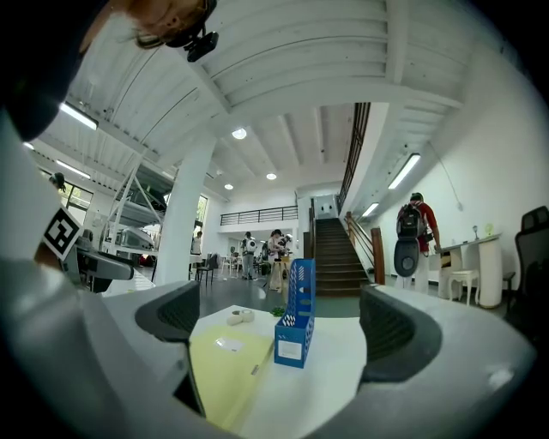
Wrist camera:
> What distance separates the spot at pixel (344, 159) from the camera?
Roughly 6.62 meters
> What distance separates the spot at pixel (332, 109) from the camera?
Roughly 3.99 meters
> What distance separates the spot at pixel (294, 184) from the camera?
Roughly 7.54 meters
